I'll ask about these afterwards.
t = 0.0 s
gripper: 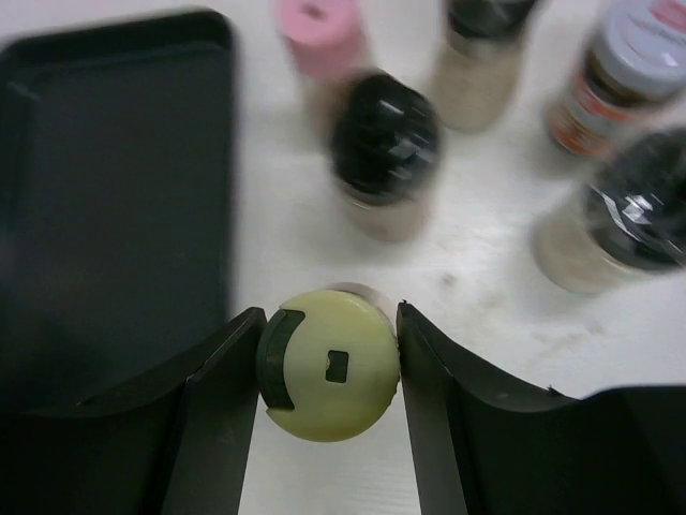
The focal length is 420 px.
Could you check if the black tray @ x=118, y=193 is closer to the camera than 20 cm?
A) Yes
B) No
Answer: B
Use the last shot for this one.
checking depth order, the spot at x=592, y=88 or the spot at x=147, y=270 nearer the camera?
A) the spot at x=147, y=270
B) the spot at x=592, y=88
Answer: B
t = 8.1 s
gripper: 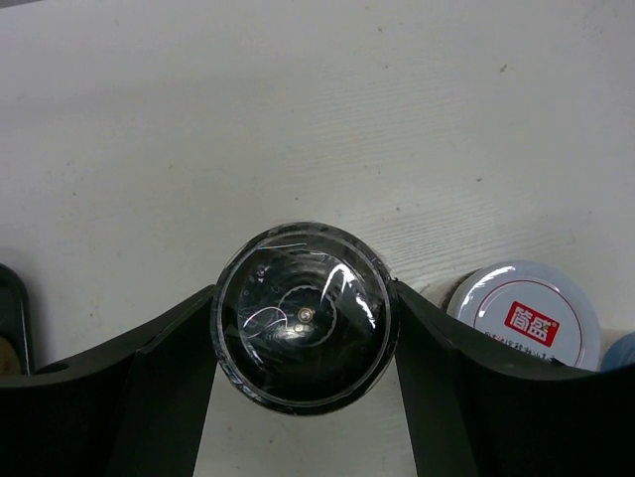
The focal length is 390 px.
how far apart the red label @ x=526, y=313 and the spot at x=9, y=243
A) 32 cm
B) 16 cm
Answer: A
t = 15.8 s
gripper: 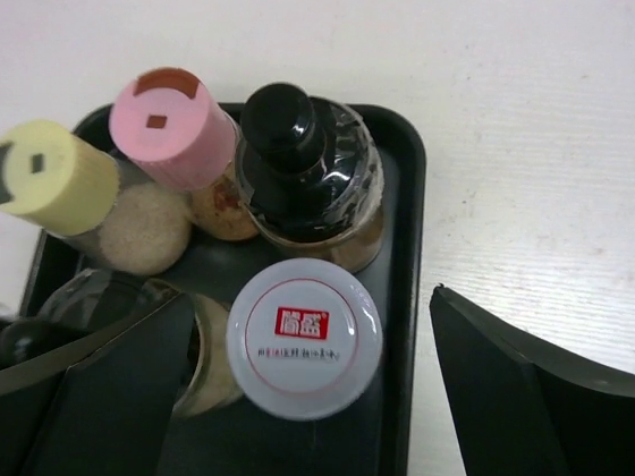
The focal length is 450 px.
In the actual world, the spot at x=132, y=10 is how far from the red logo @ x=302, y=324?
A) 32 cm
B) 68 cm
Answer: A
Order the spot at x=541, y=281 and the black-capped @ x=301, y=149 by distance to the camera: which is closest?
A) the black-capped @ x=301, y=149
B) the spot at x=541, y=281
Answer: A
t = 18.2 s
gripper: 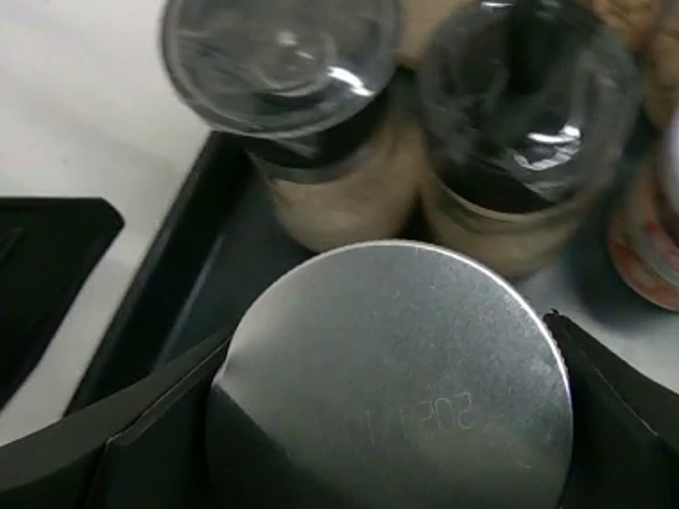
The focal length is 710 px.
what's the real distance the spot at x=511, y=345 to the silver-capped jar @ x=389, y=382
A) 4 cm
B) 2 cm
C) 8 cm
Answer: B
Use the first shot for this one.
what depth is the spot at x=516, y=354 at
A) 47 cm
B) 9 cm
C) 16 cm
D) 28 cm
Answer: D
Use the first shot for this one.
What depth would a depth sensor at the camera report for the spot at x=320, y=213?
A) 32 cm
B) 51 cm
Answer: A
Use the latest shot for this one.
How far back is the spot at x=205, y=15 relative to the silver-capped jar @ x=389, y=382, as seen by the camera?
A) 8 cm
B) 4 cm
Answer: A
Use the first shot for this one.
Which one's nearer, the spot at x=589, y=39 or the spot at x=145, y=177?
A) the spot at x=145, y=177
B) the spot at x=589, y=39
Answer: B
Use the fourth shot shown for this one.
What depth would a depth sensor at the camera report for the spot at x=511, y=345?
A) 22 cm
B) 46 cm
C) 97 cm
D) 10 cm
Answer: D
